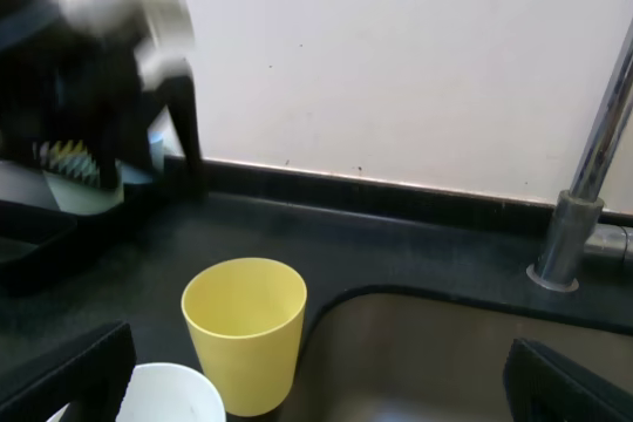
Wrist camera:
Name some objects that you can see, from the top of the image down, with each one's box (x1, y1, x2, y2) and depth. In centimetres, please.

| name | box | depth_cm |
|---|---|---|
| yellow cup | [182, 258, 307, 416] | 27.3 |
| white bowl | [116, 363, 226, 422] | 23.3 |

